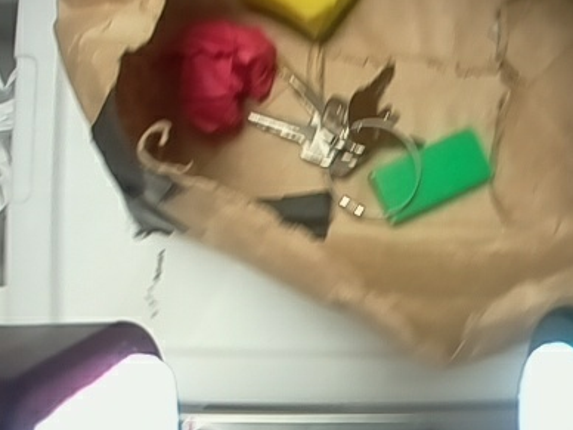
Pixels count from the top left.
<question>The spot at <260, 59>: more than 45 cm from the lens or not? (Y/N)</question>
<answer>N</answer>
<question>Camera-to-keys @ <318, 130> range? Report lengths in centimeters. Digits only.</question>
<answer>26.2</answer>
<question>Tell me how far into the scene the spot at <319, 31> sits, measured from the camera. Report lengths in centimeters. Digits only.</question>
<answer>24.9</answer>
